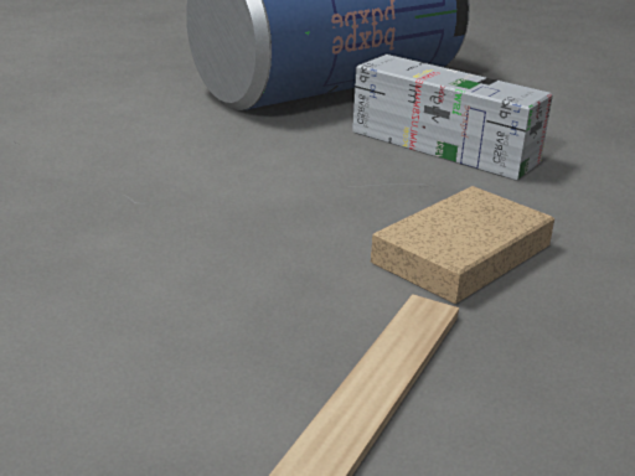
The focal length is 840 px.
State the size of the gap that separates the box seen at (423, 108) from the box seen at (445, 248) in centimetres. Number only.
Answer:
4
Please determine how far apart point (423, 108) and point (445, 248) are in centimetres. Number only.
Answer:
10
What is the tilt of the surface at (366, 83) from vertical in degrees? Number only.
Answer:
0
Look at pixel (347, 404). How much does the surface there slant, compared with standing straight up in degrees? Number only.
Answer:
90
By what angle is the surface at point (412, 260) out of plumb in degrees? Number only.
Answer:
1
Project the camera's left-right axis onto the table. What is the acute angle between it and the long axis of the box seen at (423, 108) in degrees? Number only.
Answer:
36
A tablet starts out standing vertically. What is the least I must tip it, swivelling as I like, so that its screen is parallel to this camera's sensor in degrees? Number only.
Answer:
28
